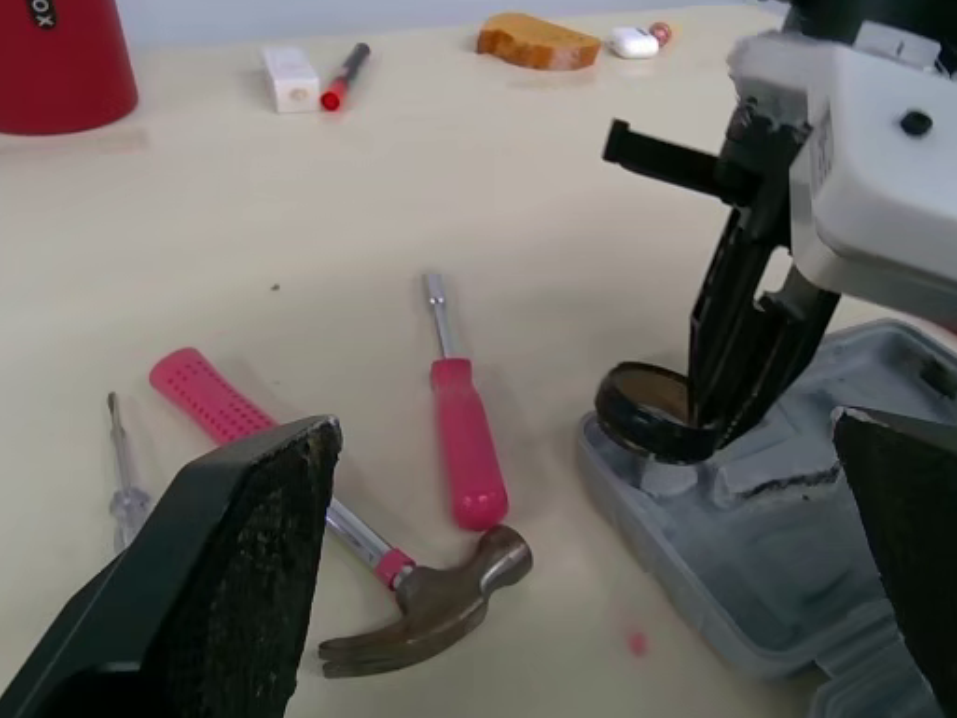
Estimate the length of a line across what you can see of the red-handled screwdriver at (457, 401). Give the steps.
Physical size ≈ 1.8 cm
Edge pixels: (434, 407), (479, 397)
Apparent size = √((479 − 434)² + (407 − 397)²) = 46 px
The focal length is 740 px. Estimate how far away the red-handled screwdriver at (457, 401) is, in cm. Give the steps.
Distance from the camera = focal length × physical size ÷ apparent size = 740 × 1.8 ÷ 46 = 29.0 cm
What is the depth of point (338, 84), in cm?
53.4
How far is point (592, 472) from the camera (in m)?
0.273
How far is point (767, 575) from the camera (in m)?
0.255
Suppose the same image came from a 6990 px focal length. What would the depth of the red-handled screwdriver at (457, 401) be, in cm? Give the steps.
Distance from the camera = focal length × physical size ÷ apparent size = 6990 × 1.8 ÷ 46 = 273.5 cm
